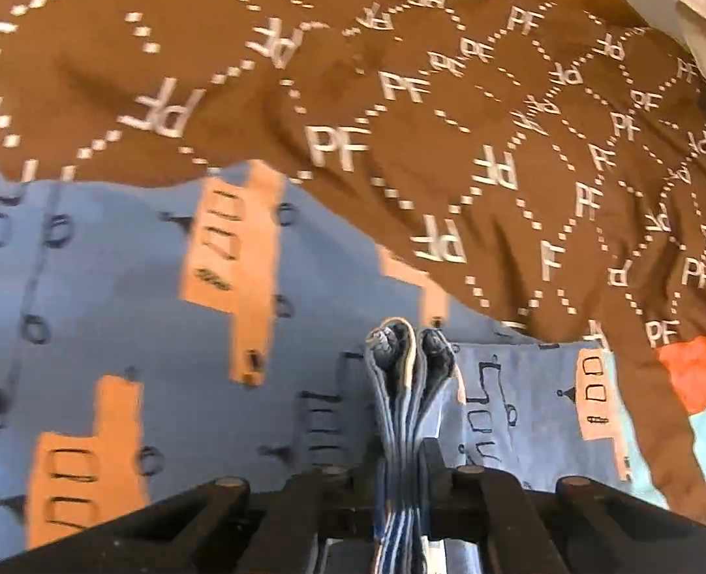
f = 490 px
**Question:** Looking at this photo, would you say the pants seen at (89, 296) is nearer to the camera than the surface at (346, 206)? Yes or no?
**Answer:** yes

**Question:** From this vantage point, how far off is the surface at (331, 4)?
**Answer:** 30.6 centimeters from the camera.

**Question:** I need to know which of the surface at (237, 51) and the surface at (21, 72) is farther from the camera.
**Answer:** The surface at (237, 51) lies farther out.

